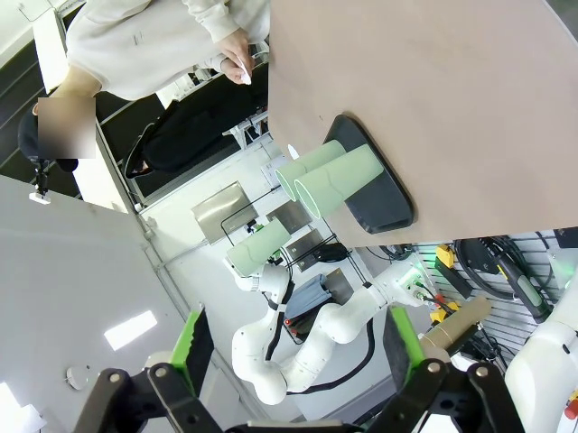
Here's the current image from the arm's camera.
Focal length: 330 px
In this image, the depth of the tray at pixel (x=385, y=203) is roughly 70 centimeters.
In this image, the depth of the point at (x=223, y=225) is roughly 453 centimeters.
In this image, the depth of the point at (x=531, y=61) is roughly 21 centimeters.
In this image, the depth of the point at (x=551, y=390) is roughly 27 centimeters.
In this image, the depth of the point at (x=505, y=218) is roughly 36 centimeters.
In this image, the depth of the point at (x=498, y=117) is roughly 29 centimeters.
